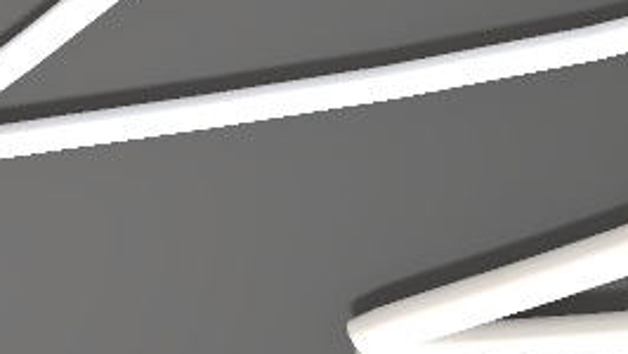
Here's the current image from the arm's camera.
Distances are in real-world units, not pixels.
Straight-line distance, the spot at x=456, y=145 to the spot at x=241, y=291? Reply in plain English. The distance from the spot at x=456, y=145 to the spot at x=241, y=291 is 3.7 centimetres.
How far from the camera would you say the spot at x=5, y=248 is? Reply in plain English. In camera coordinates, the spot at x=5, y=248 has a depth of 17.0 centimetres.
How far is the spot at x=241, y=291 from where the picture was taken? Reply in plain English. The spot at x=241, y=291 appears at a camera distance of 17.6 centimetres.
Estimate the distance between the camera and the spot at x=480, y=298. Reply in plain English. Along the camera's viewing axis, the spot at x=480, y=298 is 17.1 centimetres out.
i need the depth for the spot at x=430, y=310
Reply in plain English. In camera coordinates, the spot at x=430, y=310 has a depth of 17.2 centimetres.
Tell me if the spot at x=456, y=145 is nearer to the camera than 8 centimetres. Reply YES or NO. NO
